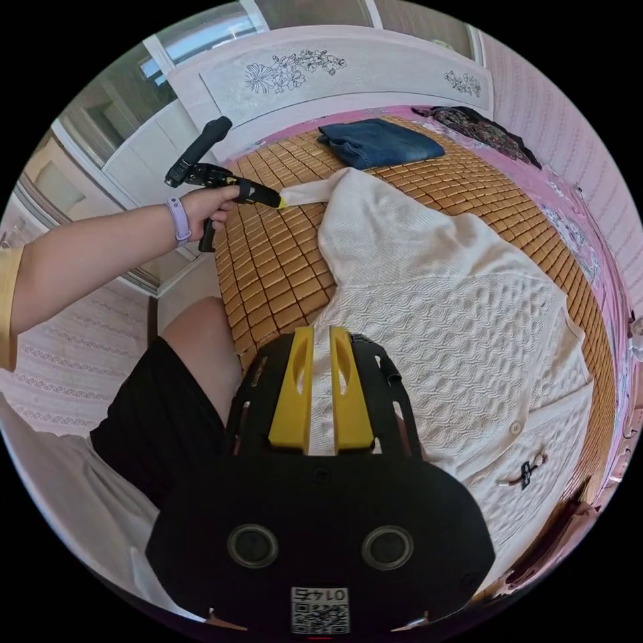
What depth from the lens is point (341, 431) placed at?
0.201 ft

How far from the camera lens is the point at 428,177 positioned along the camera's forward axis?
0.906 ft

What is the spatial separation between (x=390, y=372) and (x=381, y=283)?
164mm

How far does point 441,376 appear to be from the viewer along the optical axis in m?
0.176

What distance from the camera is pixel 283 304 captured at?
23.9cm

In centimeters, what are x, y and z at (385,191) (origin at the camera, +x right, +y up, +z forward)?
(10.8, 23.6, 26.5)

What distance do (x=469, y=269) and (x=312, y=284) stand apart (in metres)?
0.221

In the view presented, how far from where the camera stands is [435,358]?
0.184 m

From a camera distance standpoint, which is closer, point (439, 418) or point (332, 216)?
point (439, 418)

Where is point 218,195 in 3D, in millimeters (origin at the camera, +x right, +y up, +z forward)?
(-144, 181, 196)

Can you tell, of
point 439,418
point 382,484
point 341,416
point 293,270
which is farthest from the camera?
point 293,270

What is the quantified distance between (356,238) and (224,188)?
20.4cm

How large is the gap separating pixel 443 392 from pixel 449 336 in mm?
63

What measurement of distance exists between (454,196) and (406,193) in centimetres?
10.0

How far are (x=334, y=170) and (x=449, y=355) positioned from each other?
407 millimetres

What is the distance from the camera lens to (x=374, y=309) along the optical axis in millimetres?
213

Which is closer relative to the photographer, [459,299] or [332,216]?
[459,299]

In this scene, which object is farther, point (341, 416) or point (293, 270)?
point (293, 270)

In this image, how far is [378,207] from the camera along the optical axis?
26.2 cm

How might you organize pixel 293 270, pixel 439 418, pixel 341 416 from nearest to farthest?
pixel 341 416
pixel 439 418
pixel 293 270

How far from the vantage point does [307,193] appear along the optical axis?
0.301 meters

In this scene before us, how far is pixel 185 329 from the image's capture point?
242 mm

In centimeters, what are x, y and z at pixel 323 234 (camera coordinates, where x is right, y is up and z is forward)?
(0.1, 13.8, 26.0)
